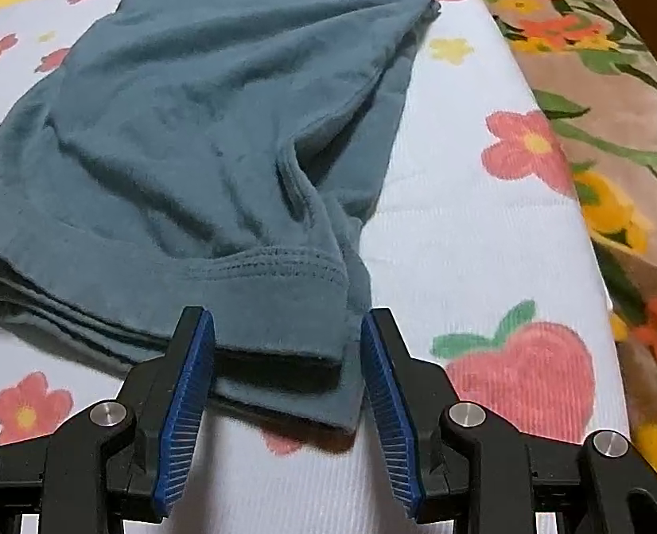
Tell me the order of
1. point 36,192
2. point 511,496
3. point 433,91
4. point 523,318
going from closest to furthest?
point 511,496, point 523,318, point 36,192, point 433,91

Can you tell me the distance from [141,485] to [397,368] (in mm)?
52

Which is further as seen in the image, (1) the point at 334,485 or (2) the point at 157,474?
(1) the point at 334,485

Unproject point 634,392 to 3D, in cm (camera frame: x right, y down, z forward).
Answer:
(25.5, 11.3, 35.1)

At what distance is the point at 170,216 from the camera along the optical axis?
0.537ft

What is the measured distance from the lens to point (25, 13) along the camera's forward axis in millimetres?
346

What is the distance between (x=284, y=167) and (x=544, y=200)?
0.094 m

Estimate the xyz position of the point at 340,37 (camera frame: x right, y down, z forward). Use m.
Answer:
(0.007, -0.109, 0.221)

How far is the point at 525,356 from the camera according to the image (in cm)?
13.6

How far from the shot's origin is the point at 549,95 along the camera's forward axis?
0.603 metres

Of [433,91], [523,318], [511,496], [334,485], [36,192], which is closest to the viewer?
[511,496]

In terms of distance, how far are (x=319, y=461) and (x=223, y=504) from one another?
2.8 centimetres

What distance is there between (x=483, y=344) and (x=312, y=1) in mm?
198

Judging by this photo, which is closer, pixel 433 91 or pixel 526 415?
pixel 526 415

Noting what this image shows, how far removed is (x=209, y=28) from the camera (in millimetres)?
229

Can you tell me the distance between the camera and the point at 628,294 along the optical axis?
405 mm

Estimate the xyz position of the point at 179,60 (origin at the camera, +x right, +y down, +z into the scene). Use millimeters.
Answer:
(-74, -101, 224)

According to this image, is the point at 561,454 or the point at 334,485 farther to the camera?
the point at 334,485

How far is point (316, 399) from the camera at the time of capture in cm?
13.0

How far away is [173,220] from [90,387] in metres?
0.063

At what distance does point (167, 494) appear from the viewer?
7.1cm

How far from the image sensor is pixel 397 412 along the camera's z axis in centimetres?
8.7

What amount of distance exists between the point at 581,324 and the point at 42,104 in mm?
235
